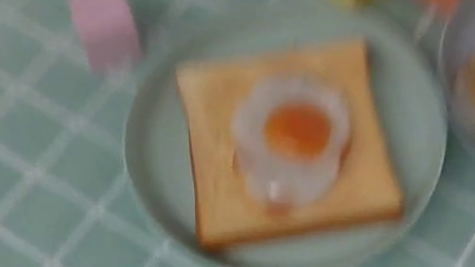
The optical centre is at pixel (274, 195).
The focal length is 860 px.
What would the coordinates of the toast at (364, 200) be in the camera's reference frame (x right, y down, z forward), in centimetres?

(4.9, 0.3, 46.8)

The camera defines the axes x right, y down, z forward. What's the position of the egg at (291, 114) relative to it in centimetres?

(1.0, -4.6, 49.1)

